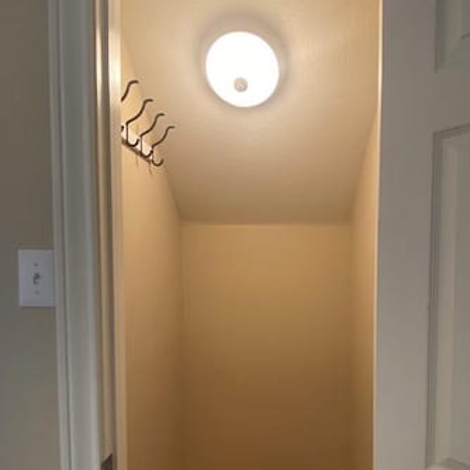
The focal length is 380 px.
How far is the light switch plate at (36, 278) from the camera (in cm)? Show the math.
Edges: (35, 249), (36, 307)
Actual size: about 11.2 cm
Size in the image = sqrt((36 - 35)^2 + (307 - 249)^2) = 58 px
Distance from the camera = focal length * actual size / size in the image = 380 * 11.2 / 58 = 73.4 cm
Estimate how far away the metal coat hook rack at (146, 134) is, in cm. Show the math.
Edges: (131, 79), (160, 167)
Actual size: about 33.8 cm
Size in the image = sqrt((160 - 131)^2 + (167 - 79)^2) = 93 px
Distance from the camera = focal length * actual size / size in the image = 380 * 33.8 / 93 = 138.1 cm
